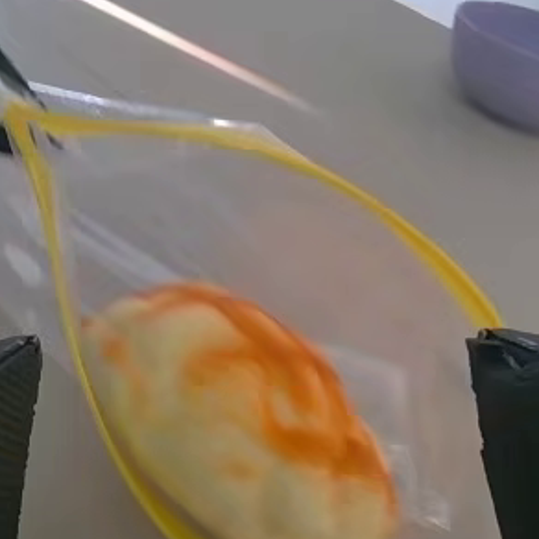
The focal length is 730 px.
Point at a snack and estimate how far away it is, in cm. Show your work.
Pixel: (226, 407)
Edge pixels: (175, 501), (316, 351)
Apparent size = sqrt((316 - 175)^2 + (501 - 351)^2) = 206 px
Physical size: about 5.4 cm
Distance = focal length * physical size / apparent size = 730 * 5.4 / 206 = 19.1 cm
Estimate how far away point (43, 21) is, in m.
0.466
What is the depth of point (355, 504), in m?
0.173
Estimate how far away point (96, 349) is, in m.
0.197
